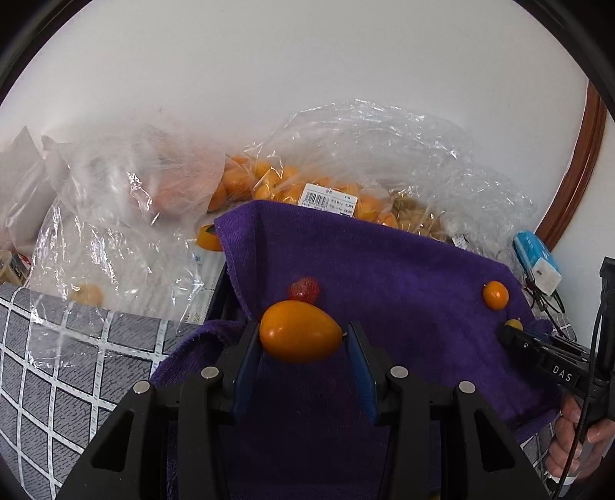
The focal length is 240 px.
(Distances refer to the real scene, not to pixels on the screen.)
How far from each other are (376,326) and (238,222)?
0.428 feet

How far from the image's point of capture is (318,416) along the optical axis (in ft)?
0.38

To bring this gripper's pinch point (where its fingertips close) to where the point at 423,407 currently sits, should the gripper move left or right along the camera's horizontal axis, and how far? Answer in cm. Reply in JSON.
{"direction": "right", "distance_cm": 3.6}

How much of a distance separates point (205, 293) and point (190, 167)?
13.8 centimetres

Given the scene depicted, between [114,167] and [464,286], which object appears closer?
[114,167]

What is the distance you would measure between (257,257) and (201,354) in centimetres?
9.1

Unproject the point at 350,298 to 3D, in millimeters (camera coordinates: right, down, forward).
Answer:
(37, 25, 183)

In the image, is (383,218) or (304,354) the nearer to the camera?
(304,354)

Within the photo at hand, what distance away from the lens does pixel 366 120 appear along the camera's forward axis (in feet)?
0.70

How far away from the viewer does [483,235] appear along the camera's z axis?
0.31 meters

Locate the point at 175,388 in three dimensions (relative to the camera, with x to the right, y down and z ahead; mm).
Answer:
(-46, 43, 67)

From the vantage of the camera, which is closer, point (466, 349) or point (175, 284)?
point (175, 284)

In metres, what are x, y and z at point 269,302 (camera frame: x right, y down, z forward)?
(-0.024, 0.025, 0.162)

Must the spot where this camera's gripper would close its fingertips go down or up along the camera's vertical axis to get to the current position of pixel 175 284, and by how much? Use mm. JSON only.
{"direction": "up", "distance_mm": 23}

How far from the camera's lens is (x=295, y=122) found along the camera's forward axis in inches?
8.78

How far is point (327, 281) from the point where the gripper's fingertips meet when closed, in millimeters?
67

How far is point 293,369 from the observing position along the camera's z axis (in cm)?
13.4

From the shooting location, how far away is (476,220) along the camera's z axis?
28.1cm

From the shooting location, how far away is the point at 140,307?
13.2cm

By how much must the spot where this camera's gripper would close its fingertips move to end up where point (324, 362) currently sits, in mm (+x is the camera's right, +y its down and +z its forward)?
(14, 25, 10)

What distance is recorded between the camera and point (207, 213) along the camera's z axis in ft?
0.76

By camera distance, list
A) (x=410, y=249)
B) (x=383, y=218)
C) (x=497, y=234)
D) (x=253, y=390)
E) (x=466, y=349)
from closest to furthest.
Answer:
1. (x=253, y=390)
2. (x=466, y=349)
3. (x=410, y=249)
4. (x=383, y=218)
5. (x=497, y=234)

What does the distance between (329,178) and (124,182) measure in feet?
0.69

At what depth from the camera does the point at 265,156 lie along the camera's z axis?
0.23m

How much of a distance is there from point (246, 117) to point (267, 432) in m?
0.33

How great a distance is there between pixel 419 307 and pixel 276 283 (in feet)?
0.42

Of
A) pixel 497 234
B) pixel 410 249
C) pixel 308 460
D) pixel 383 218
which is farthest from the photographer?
pixel 497 234
